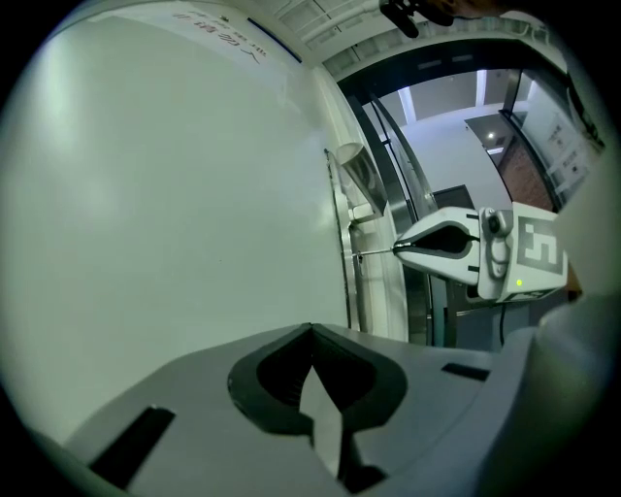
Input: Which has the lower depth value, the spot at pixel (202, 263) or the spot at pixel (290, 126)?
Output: The spot at pixel (202, 263).
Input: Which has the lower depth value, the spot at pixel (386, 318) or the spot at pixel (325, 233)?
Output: The spot at pixel (325, 233).
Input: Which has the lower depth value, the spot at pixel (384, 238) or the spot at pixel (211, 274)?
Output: The spot at pixel (211, 274).
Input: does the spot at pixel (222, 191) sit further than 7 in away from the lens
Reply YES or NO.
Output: NO.
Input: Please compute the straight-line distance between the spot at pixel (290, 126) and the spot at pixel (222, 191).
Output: Approximately 6.1 in.
